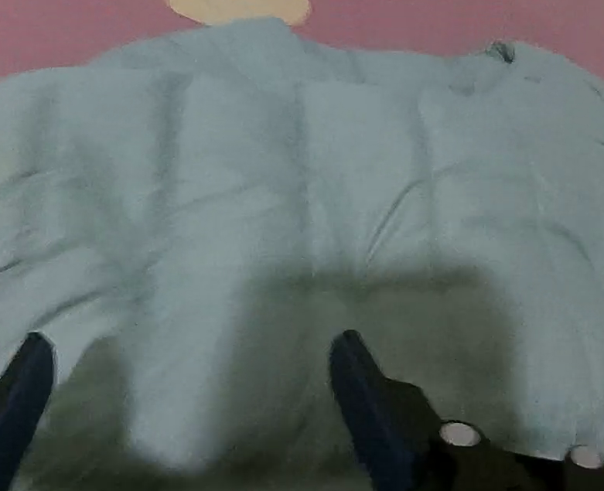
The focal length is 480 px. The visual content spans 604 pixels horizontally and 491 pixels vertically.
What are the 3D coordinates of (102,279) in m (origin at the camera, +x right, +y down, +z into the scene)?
(-0.067, 0.012, 0.151)

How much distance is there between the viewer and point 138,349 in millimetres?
142

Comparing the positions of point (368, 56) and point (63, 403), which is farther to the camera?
point (368, 56)

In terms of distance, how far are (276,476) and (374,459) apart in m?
0.054

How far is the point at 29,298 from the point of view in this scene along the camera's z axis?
14.3 centimetres

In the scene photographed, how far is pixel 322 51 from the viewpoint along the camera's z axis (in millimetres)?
274

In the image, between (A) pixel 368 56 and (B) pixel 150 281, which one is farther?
(A) pixel 368 56

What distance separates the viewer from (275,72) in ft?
0.829

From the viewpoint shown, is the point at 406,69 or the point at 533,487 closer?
the point at 533,487

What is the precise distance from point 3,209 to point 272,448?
5.23 inches

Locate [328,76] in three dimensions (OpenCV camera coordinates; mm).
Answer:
(18, -96, 261)

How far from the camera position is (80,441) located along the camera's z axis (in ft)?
0.400

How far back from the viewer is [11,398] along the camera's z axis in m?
0.077

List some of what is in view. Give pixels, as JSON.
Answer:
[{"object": "pale blue quilted garment", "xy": [310, 201]}]

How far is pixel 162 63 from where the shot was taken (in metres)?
0.240

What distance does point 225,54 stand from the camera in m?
0.254

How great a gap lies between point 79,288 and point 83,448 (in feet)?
0.181
